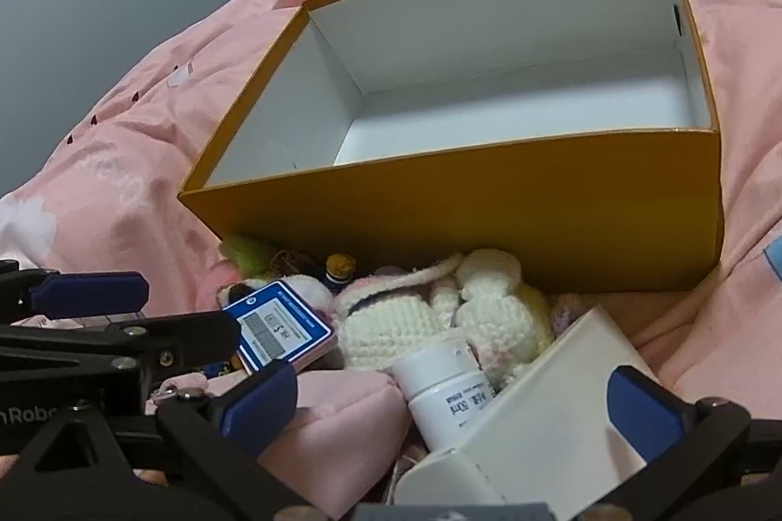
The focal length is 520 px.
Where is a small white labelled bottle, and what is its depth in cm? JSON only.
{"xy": [446, 388], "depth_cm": 17.7}
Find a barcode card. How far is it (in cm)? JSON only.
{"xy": [281, 326], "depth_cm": 21.4}
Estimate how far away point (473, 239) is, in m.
0.256
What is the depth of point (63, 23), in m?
1.104
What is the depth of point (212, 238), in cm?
36.3
